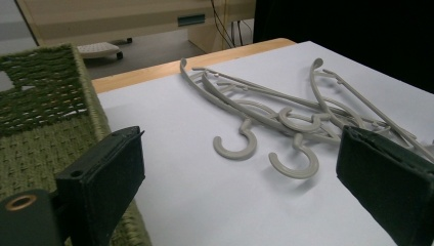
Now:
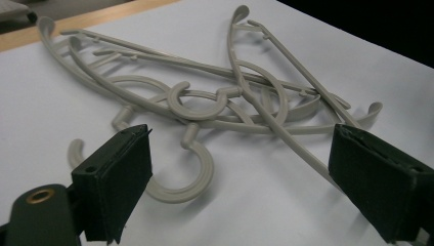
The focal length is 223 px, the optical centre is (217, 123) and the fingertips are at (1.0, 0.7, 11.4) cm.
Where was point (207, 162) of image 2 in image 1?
[314, 159]
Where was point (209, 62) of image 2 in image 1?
[298, 96]
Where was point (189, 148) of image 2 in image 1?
[299, 148]
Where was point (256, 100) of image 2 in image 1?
[342, 124]
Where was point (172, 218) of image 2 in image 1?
[289, 191]
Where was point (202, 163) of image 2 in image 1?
[310, 159]
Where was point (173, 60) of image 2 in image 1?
[274, 93]
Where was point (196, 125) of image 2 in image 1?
[301, 135]
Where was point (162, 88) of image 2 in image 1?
[268, 111]
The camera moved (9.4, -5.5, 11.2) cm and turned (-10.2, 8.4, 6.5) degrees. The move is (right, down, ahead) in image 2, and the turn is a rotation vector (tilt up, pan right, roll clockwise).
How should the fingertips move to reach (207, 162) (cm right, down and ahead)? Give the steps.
Match in image 1: (314, 159)
Lens distortion: small
Corrected for the turn = (314, 159) rotated by (10.2, -8.4, -6.5) degrees = (278, 109)
Disparity in x = 278 - 207 = 71 px
Pixels from centre = 278 - 217 = 61 px
Depth = (focal length * move right - pixels from centre * move ahead) / disparity = (223 * 9.4 - 61 * 11.2) / 71 = (2096.2 - 683.2) / 71 = 1413 / 71 = 19.9 cm
Right of the camera = (x - centre x) * depth / focal length = (207 - 217) * 19.9 / 223 = -0.9 cm
Down from the camera = (y - centre y) * depth / focal length = (162 - 123) * 19.9 / 223 = 3.5 cm
From the fingertips = (right, down, depth) - fingertips = (-0.9, 3.5, 19.9) - (1.0, 0.7, 11.4) = (-1.9, 2.8, 8.5) cm
Between the fingers? no
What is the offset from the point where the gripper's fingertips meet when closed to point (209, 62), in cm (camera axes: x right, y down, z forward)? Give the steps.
Match in image 1: (298, 96)
Lens distortion: small
Corrected for the turn = (298, 96) rotated by (10.2, -8.4, -6.5) degrees = (259, 49)
Disparity in x = 259 - 209 = 50 px
Pixels from centre = 259 - 217 = 42 px
Depth = (focal length * move right - pixels from centre * move ahead) / disparity = (223 * 9.4 - 42 * 11.2) / 50 = (2096.2 - 470.4) / 50 = 1625.8 / 50 = 32.5 cm
Right of the camera = (x - centre x) * depth / focal length = (209 - 217) * 32.5 / 223 = -1.2 cm
Down from the camera = (y - centre y) * depth / focal length = (62 - 123) * 32.5 / 223 = -8.9 cm
From the fingertips = (right, down, depth) - fingertips = (-1.2, -8.9, 32.5) - (1.0, 0.7, 11.4) = (-2.2, -9.6, 21.1) cm
Between the fingers? no
